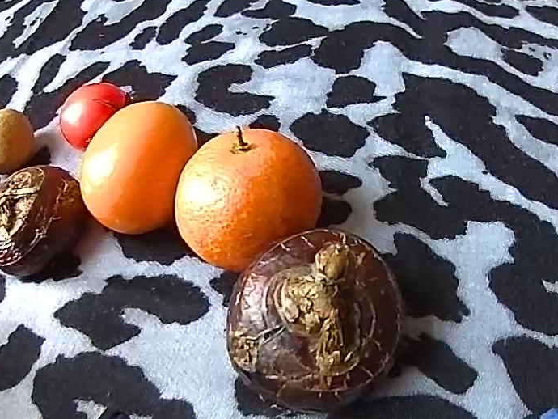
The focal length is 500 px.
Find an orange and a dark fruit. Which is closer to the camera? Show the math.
Orange: pixel (131, 167), depth: about 13.0 cm
Dark fruit: pixel (315, 314), depth: about 10.3 cm
Depths: 10.3 < 13.0
Answer: dark fruit
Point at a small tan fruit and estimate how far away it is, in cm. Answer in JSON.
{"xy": [6, 138], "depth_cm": 15.8}
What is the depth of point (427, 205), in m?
0.150
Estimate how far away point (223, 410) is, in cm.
11.8
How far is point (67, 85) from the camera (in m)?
0.199
